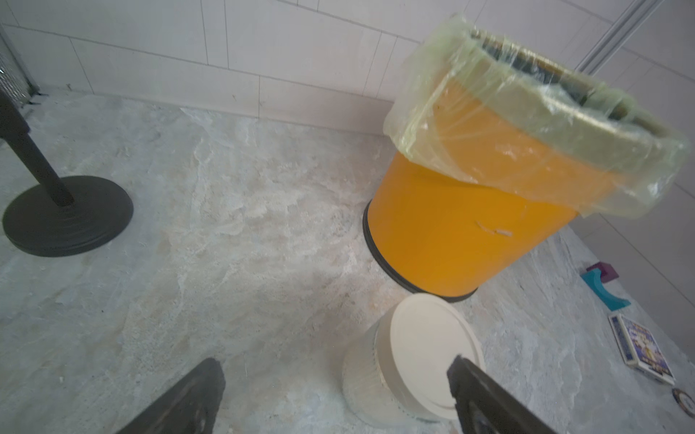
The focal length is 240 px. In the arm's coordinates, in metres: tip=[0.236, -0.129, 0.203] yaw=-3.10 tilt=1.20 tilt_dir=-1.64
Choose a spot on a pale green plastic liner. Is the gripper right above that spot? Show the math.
Pale green plastic liner: at (585, 118)
Going straight down, the gripper lands at: (284, 417)
Offset right in the image ≈ 0.187 m
Offset up in the image ≈ 0.161 m
Image right, in the arm's axes = (cos(yaw), sin(yaw)) = (cos(-3.10), sin(-3.10)) = (-0.999, -0.042)
Image up, in the arm's axes = (-sin(yaw), cos(yaw)) = (0.042, -0.999)
Move = offset right × image right + offset up × image up = 0.187 × (-0.999, -0.042) + 0.161 × (0.042, -0.999) = (-0.180, -0.169) m
New position = tip + move = (0.236, -0.129) + (-0.180, -0.169) = (0.056, -0.298) m
Length of the move = √((-0.180)² + (-0.169)²) = 0.247 m
Lined up (within 0.02 m)? 0.247 ≥ 0.02, so no
